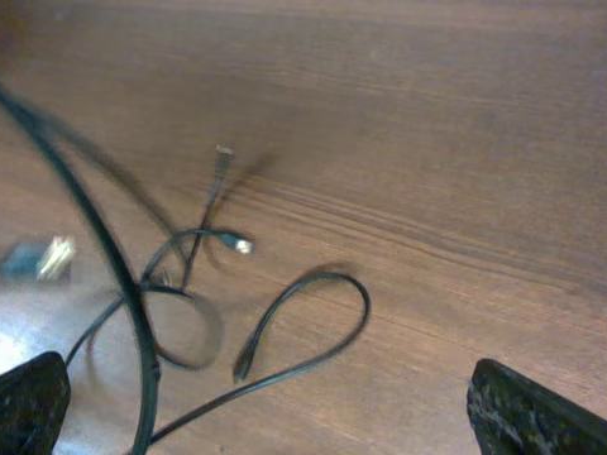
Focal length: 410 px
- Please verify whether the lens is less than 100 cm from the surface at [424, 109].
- yes
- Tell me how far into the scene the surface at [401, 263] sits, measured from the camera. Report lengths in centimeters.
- Its depth is about 40.4 cm.
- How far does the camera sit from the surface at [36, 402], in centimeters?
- About 7.8 cm.
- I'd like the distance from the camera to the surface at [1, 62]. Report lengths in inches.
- Its depth is about 25.1 in.
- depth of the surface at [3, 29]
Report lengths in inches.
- It's 26.3 in away.
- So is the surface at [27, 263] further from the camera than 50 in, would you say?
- no
